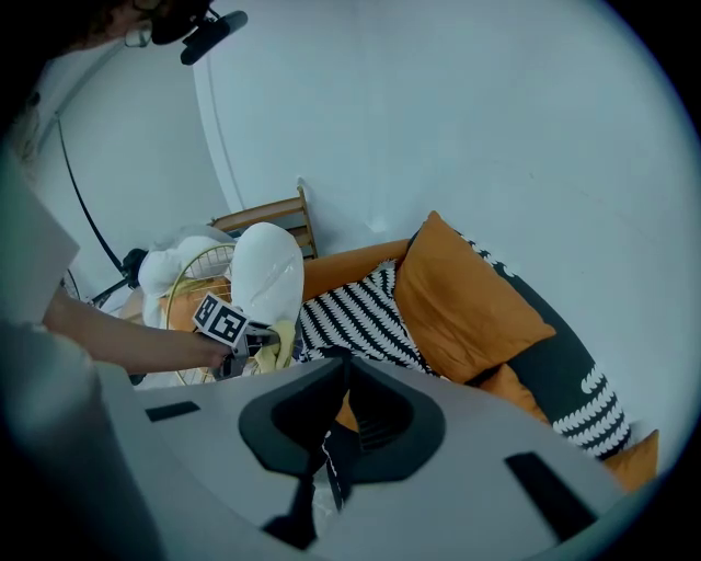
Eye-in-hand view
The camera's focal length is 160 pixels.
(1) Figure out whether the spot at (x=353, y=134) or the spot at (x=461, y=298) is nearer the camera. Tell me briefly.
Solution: The spot at (x=461, y=298) is in front.
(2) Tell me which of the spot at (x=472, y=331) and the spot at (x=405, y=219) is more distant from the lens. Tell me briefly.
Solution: the spot at (x=405, y=219)
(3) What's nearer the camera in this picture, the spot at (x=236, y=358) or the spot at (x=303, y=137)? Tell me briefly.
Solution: Going with the spot at (x=236, y=358).
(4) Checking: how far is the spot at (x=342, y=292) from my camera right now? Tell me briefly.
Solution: Roughly 29.2 inches.
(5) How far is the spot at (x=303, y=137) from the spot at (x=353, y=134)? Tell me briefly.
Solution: About 12.5 inches, straight-line.
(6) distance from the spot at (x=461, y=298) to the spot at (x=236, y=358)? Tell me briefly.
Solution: Approximately 21.5 inches.
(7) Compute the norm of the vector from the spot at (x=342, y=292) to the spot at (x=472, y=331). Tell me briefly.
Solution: Around 20.6 inches, point to point.
